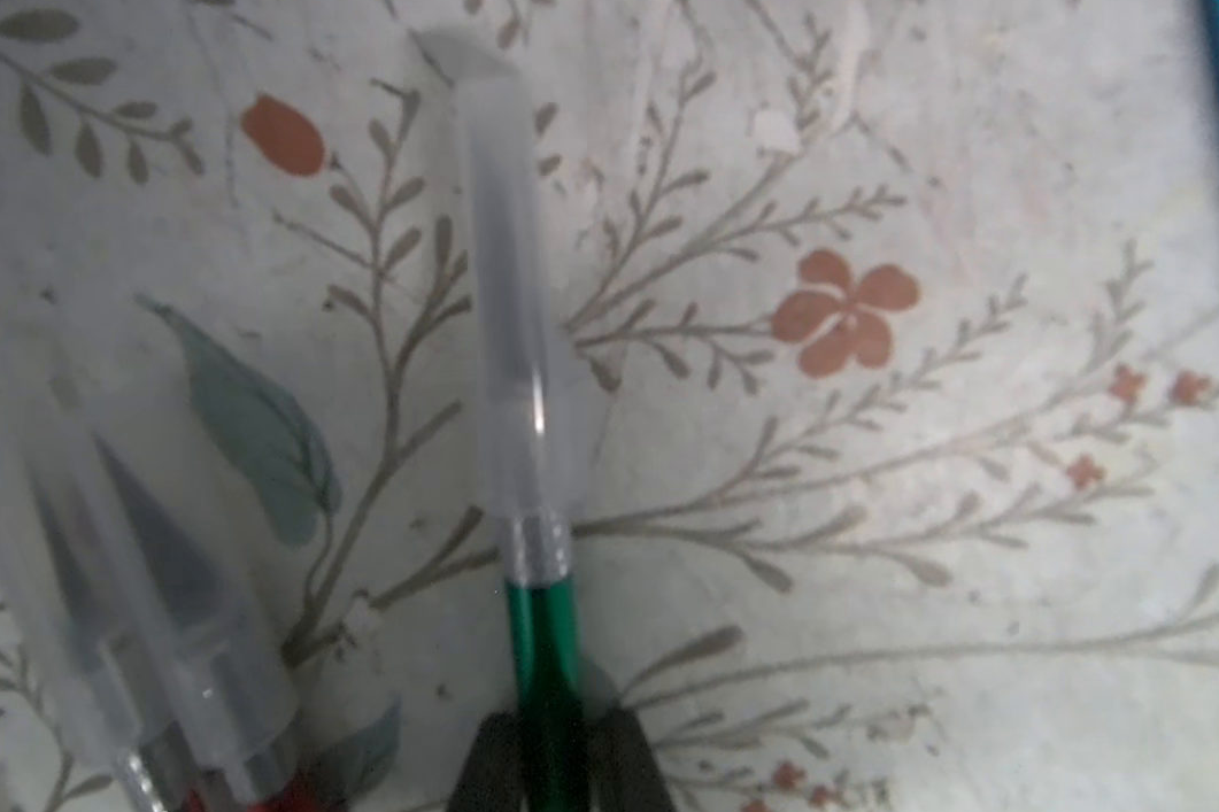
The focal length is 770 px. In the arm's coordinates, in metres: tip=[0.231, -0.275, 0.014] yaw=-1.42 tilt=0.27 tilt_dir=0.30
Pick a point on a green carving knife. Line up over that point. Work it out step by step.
Green carving knife: pixel (540, 639)
Spot straight below the gripper: (548, 750)
Error right in the image ≈ 0.000 m
Error up in the image ≈ 0.019 m
Image right, in the arm's axes = (cos(yaw), sin(yaw)) = (cos(-1.42), sin(-1.42)) = (0.150, -0.989)
Image up, in the arm's axes = (-sin(yaw), cos(yaw)) = (0.989, 0.150)
Move = error right * image right + error up * image up = 0.000 * (0.150, -0.989) + 0.019 * (0.989, 0.150) = (0.019, 0.003) m
New position = tip + move = (0.231, -0.275) + (0.019, 0.003) = (0.250, -0.272) m
Distance to move = sqrt(0.019^2 + 0.003^2) = 0.019 m
Lined up already (within 0.02 m)? 0.019 < 0.02, so yes
